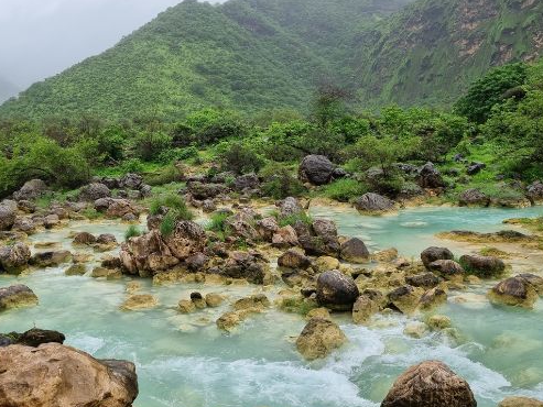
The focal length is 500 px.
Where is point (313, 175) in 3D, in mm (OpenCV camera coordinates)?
(2955, -1990, 35937)

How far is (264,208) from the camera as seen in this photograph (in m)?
30.6

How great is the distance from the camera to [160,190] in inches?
1427

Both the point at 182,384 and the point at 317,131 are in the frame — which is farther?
the point at 317,131

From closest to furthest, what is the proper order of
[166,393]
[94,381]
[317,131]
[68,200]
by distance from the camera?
[94,381] < [166,393] < [68,200] < [317,131]

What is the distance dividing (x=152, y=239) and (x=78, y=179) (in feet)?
76.3

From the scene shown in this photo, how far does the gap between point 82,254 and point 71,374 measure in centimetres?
1434

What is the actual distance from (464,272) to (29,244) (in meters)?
17.6

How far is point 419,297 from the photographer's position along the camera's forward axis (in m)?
13.4

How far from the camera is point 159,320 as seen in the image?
42.7 ft

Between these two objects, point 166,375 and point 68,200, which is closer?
point 166,375

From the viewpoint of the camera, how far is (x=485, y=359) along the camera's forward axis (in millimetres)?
10520

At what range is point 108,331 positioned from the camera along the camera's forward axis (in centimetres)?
1237

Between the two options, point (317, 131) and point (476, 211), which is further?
point (317, 131)

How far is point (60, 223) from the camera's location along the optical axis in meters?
26.6

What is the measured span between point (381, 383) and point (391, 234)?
1381 centimetres

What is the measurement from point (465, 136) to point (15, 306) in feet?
126

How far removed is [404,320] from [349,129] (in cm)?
3649

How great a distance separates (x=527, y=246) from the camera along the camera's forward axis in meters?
19.0

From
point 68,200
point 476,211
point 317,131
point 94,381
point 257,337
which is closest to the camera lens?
point 94,381

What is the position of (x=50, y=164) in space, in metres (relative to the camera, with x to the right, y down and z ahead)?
(-16.58, -2.93, 37.03)

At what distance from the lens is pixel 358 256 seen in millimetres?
18144

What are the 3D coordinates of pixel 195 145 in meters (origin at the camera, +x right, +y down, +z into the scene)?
(-7.86, -5.97, 51.75)
